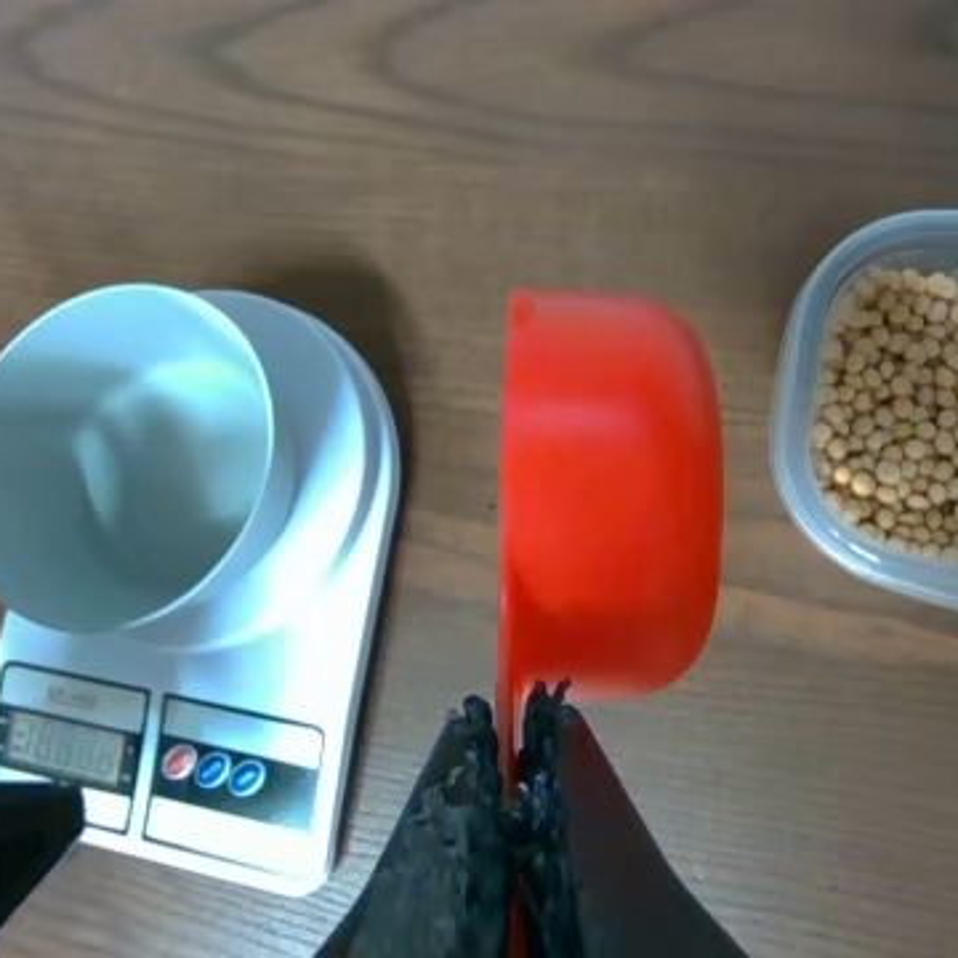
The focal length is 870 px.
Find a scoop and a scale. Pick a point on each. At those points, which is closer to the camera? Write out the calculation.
Scoop: pixel (613, 421), depth ≈ 10.4 cm
Scale: pixel (187, 714), depth ≈ 32.7 cm
Depths: 10.4 < 32.7
Closer to the camera: scoop
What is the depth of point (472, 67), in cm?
39.1
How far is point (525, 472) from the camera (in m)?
0.103
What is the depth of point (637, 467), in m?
0.103
